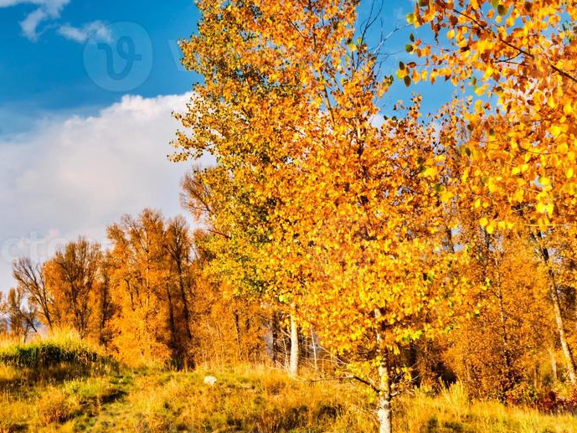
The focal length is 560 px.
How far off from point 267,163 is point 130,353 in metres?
25.1

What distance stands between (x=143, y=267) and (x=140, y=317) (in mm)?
4679

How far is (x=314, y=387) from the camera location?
18.2 m

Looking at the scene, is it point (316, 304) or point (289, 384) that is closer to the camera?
point (316, 304)

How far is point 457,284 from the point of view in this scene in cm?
1114

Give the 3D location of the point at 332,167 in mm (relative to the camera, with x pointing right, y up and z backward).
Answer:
(740, 906, -11406)

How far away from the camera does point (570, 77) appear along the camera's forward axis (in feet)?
18.3

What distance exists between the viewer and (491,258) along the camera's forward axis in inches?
1213

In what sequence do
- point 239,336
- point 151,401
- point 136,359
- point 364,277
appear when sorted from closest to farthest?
1. point 364,277
2. point 151,401
3. point 136,359
4. point 239,336

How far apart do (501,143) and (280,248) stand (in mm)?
6362

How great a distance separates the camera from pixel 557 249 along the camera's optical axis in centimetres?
3261

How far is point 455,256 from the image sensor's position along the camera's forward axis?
1075cm

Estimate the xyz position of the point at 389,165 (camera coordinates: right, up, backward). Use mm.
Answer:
(1813, 917, -11516)

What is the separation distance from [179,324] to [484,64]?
40.1 m

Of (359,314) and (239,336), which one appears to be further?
(239,336)

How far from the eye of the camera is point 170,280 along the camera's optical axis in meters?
43.9

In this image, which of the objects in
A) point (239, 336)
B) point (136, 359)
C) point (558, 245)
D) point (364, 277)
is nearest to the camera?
point (364, 277)

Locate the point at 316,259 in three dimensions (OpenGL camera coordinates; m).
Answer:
(0.49, -0.88, -11.49)

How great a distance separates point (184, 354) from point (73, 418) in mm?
26777

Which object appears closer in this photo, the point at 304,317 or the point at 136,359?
the point at 304,317

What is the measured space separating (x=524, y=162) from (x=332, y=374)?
12418 mm

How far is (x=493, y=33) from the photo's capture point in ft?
18.6

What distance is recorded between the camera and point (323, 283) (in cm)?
1121
